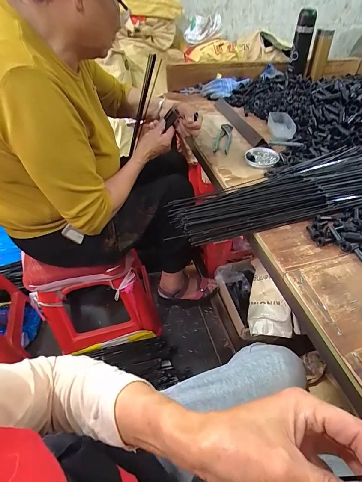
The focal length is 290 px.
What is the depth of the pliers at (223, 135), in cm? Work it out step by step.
Edges: (231, 125), (224, 153)
Physical span parallel to the image plane: about 8.4 cm
Apparent span = sqrt((231 - 224)^2 + (153 - 125)^2) = 29 px
Distance from the camera = focal length * physical span / apparent span = 290 * 8.4 / 29 = 84.0 cm
